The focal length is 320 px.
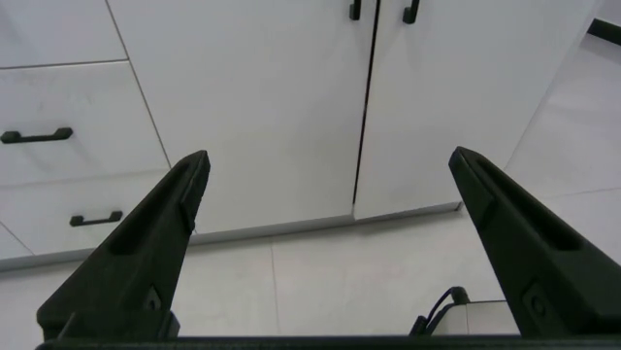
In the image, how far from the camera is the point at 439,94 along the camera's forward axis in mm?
595

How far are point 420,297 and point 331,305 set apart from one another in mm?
212

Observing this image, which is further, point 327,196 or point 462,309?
point 327,196

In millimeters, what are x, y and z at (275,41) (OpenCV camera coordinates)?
(-59, -214, 496)

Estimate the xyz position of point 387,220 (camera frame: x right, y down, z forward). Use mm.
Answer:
(212, 116, 911)

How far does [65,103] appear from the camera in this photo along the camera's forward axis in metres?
0.511

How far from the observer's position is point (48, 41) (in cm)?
45.3

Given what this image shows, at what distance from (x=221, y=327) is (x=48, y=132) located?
50.1 cm

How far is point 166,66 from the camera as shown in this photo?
49.6cm

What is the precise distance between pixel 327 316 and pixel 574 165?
3.361 feet

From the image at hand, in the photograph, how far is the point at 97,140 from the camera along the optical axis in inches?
22.05

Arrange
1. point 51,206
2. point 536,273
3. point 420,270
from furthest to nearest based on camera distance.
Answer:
point 420,270
point 51,206
point 536,273

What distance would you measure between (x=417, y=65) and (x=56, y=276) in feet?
3.130

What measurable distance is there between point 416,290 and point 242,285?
418 mm

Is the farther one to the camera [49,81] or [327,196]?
[327,196]

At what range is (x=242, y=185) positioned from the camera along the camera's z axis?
67.3cm

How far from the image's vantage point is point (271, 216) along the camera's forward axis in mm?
746

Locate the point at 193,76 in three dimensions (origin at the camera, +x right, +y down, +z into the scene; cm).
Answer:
(-19.2, -16.5, 51.2)

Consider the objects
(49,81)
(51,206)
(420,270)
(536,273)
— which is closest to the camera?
(536,273)

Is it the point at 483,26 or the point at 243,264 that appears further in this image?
the point at 243,264

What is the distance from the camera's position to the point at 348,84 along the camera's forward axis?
566mm

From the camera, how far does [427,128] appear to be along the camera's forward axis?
64.1cm

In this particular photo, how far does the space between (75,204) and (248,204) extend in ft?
1.143
